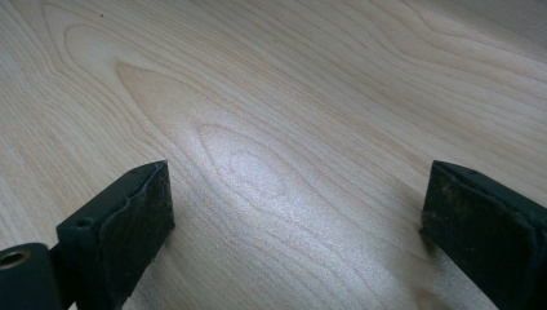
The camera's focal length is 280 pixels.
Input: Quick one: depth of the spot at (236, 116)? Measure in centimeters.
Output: roughly 11.8 cm
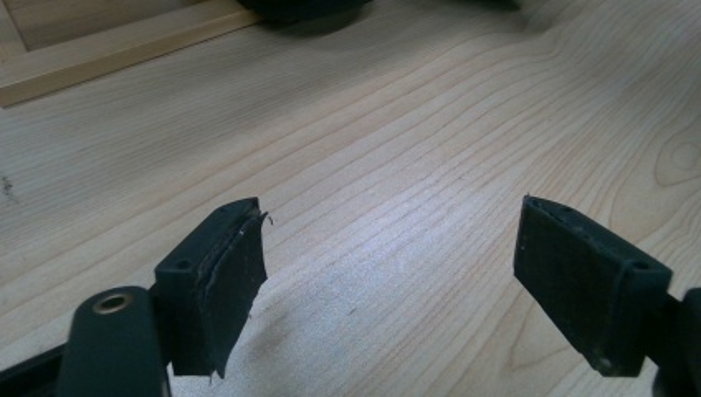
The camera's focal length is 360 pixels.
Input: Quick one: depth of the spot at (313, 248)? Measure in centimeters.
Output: roughly 14.2 cm
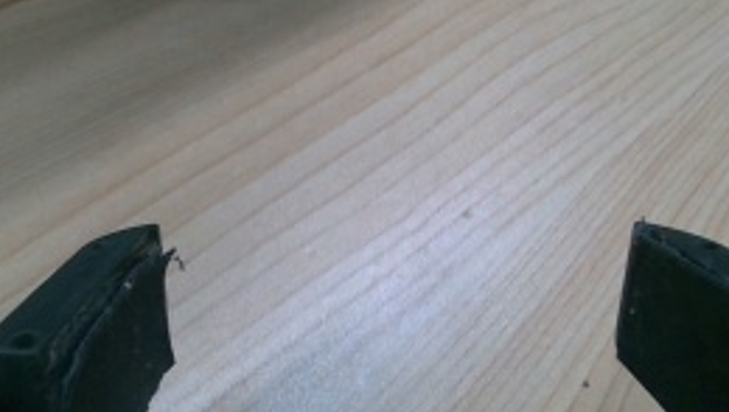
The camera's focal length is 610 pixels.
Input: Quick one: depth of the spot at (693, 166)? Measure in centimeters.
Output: roughly 18.4 cm
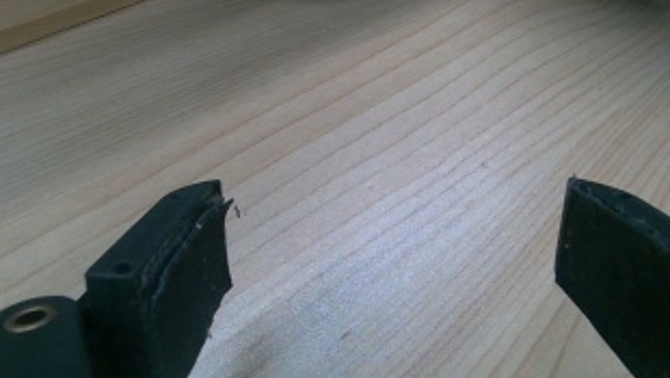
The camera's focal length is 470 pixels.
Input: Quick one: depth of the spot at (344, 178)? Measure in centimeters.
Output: roughly 16.5 cm
